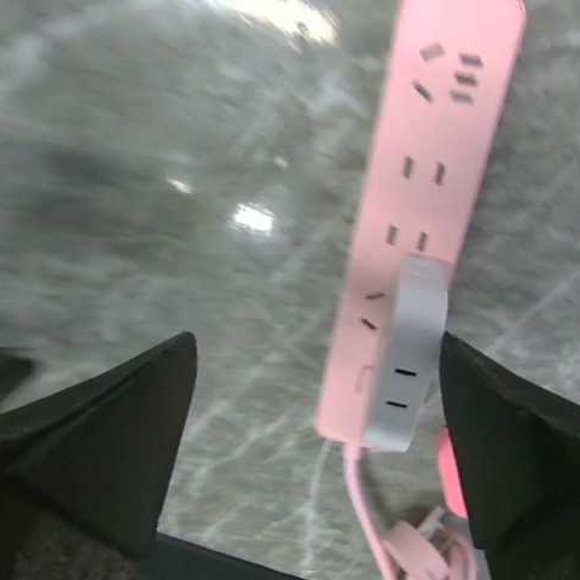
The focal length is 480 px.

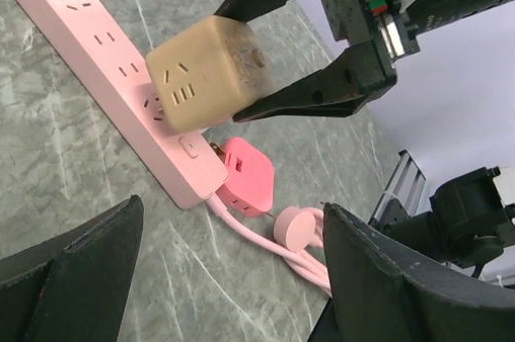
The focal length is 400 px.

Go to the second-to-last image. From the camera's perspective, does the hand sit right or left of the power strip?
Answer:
left
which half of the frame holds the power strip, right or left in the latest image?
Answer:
left
